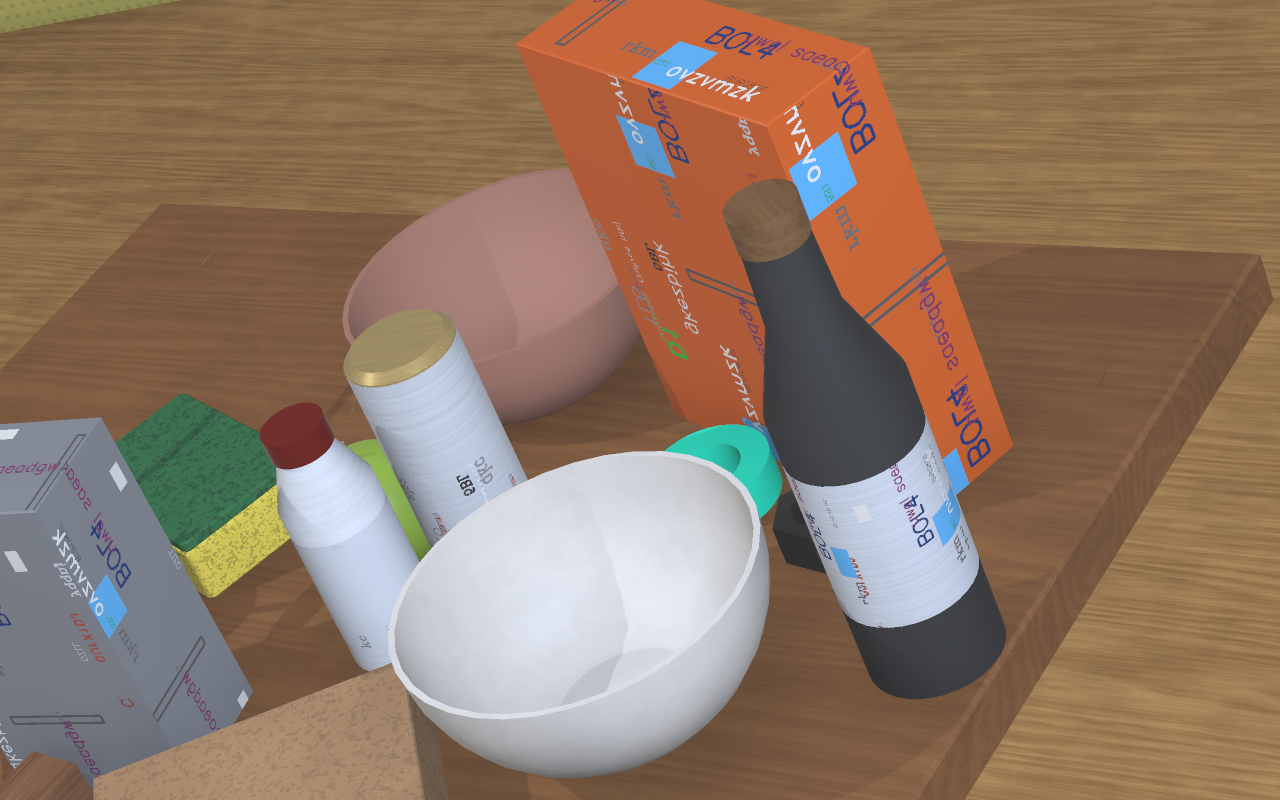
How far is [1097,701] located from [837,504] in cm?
141.9

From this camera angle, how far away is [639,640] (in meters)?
1.430

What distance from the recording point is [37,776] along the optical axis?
1462 mm

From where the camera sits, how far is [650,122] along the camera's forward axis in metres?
1.396

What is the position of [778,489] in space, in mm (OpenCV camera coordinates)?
(63, 40, 1488)

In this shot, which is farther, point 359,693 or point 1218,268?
point 1218,268

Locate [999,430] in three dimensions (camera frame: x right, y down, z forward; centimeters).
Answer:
(15.8, 1.3, 144.7)

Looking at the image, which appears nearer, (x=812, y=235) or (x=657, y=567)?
(x=812, y=235)

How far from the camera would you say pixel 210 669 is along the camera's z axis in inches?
58.22

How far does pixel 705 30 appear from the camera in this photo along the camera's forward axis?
4.588 ft

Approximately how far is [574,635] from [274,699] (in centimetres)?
15.4

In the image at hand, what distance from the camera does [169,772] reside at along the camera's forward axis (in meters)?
1.415

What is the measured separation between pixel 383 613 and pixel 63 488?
0.523 feet

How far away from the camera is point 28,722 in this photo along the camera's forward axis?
147.4cm

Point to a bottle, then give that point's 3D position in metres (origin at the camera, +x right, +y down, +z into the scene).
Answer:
(863,463), at (0.087, 0.025, 1.274)

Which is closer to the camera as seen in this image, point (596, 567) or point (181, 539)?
point (596, 567)

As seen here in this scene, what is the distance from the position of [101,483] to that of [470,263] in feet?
1.024

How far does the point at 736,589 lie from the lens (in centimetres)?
132.0

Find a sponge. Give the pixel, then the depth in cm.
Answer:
[207,490], 158.8 cm
